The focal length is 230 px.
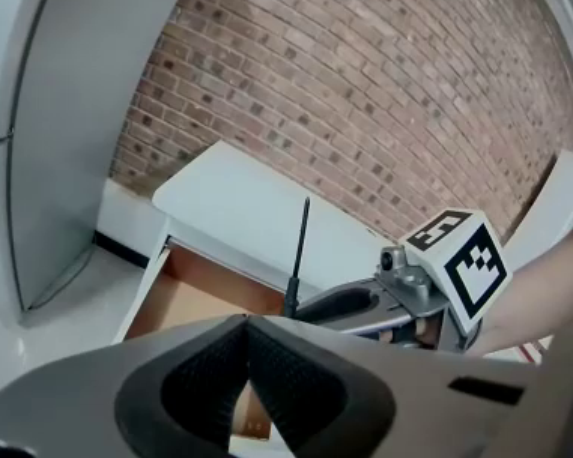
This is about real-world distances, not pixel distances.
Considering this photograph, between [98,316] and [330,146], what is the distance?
1152 millimetres

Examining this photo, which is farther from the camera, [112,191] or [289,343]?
[112,191]

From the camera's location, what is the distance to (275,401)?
0.277 ft

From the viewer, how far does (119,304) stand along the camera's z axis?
792 millimetres

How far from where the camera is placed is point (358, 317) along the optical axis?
0.579ft

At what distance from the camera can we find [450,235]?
164 mm

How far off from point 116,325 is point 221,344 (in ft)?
3.171

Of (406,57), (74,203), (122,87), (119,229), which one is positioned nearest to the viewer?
(122,87)

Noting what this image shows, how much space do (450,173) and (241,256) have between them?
1.125 m

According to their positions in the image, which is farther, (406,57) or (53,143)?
(406,57)

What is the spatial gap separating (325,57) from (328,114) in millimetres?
215

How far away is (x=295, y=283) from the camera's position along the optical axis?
0.196 m

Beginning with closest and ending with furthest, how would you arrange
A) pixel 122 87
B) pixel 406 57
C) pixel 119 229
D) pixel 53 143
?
pixel 53 143, pixel 122 87, pixel 406 57, pixel 119 229

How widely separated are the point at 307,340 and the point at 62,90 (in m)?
0.626

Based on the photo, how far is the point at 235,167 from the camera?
626 millimetres

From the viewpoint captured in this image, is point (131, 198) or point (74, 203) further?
point (131, 198)

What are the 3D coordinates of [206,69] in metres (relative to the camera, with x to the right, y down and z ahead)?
(-0.271, -0.576, 0.665)

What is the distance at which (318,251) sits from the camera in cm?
49.4

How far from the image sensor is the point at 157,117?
71.9 cm

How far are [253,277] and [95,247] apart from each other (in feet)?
3.118

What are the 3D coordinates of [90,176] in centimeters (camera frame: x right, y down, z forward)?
(-68.6, -17.6, 60.9)

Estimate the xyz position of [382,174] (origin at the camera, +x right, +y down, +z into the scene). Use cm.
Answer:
(42.9, -23.0, 97.0)

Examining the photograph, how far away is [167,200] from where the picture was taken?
296mm
